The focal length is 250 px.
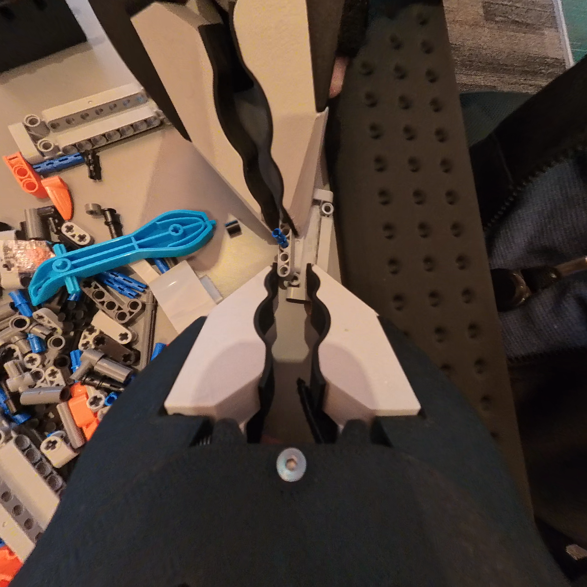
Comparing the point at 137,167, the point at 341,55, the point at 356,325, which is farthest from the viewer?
the point at 137,167

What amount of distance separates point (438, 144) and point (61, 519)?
0.747ft

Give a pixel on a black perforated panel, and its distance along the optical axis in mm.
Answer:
(413, 222), 152 mm

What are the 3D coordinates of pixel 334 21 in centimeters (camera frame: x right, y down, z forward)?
(1.3, -8.3, 7.5)

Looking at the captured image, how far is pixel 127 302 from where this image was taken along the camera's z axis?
13.2cm

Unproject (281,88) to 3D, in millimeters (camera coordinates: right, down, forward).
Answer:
(-4, -76, 91)

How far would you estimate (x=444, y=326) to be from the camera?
14.8 cm

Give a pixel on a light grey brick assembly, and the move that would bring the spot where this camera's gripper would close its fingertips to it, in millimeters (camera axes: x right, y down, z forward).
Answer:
(314,235), offset (14, -22, 7)

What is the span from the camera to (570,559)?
250mm

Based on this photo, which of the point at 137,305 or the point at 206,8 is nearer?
the point at 206,8

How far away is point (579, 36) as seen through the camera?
1.22 meters

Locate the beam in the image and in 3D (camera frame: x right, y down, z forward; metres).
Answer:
(284, 259), at (-0.005, -0.020, 0.146)

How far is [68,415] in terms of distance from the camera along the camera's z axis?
0.12 m

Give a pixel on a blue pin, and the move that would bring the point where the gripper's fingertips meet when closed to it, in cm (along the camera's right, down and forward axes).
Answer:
(279, 236), offset (-0.8, -1.6, -1.7)

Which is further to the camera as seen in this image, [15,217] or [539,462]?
[539,462]

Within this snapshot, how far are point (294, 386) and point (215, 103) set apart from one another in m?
0.15

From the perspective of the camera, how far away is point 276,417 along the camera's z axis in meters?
0.15

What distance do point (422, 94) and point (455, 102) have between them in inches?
1.01

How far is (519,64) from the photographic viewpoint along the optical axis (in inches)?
45.07

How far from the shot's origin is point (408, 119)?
6.28 inches

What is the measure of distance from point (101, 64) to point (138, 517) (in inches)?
8.88
